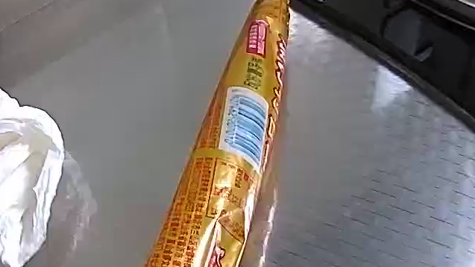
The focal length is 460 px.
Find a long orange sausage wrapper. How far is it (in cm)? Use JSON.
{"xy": [194, 256], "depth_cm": 12.3}
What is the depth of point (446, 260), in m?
0.15
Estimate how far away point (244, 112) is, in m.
0.16
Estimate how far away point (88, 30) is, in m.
0.28
